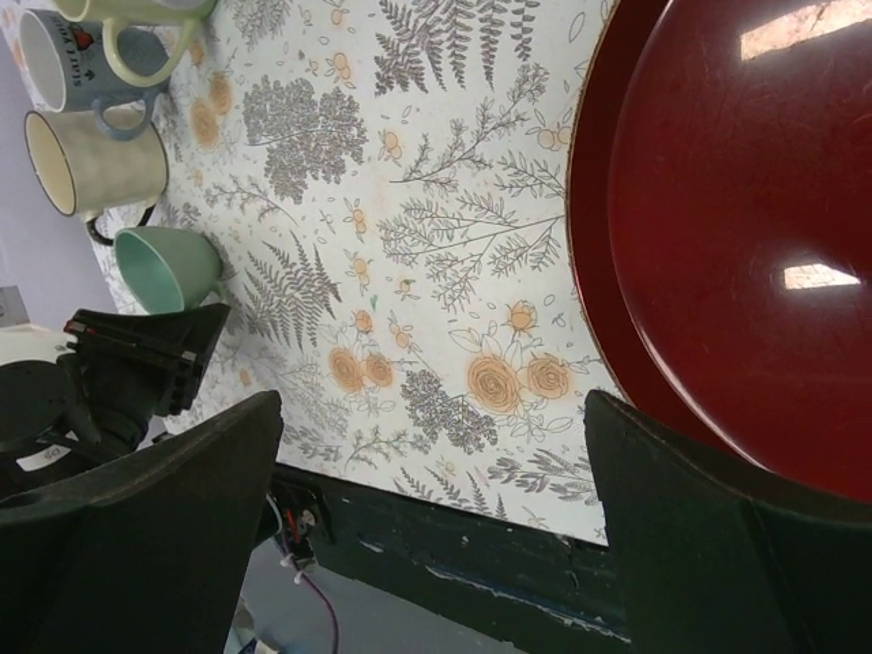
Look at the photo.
Query: To get the white mug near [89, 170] to the horizontal middle of the wrist-camera image, which way does it need to be moved sideways?
Result: right
Query: Work out the camera-relative left/right, up/down and forward/back move that takes the white mug near [89, 170] to the spot where the handle near [113, 26] is. In cm, please.
Result: right by 8.8 / up by 5.9 / back by 11.0
